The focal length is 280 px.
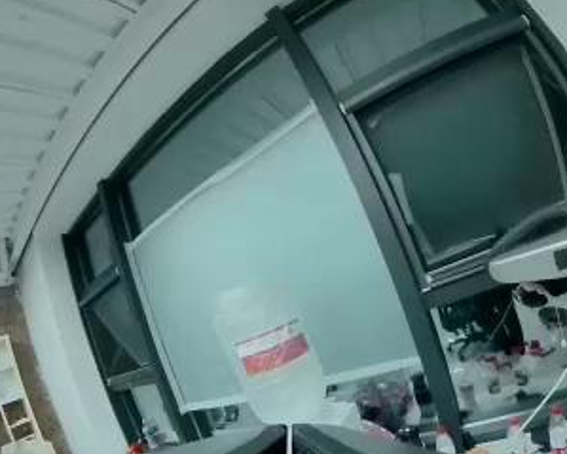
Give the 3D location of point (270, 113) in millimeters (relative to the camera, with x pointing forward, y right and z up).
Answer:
(1533, -69, 613)

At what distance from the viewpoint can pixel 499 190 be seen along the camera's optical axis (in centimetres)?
99.6

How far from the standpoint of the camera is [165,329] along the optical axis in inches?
70.46

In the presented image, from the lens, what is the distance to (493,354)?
3.696 ft

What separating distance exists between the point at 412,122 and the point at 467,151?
251 millimetres

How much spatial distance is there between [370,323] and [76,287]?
100.83 inches

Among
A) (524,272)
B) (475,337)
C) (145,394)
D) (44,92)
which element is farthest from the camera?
(145,394)

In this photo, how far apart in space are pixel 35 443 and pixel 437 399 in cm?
330.7

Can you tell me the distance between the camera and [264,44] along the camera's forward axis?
1.51 meters

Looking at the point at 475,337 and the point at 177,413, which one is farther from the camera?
the point at 177,413

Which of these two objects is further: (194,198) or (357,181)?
(194,198)

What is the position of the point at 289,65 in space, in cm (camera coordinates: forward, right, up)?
(148.9, 3.1, 86.6)

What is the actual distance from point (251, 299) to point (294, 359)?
0.21m

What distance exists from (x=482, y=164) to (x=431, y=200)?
0.25 metres

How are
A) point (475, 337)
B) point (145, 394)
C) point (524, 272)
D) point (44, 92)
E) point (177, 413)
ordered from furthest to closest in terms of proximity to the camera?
point (145, 394)
point (177, 413)
point (44, 92)
point (475, 337)
point (524, 272)

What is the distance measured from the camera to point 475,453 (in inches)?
26.69

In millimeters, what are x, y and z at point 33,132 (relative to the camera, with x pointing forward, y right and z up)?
(1592, -1673, 728)

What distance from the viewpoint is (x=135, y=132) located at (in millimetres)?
1794

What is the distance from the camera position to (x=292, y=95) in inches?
57.99

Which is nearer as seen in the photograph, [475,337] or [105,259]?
[475,337]

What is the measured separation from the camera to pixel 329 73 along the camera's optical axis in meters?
1.35

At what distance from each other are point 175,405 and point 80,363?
3.521 feet

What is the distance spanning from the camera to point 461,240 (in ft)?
3.46
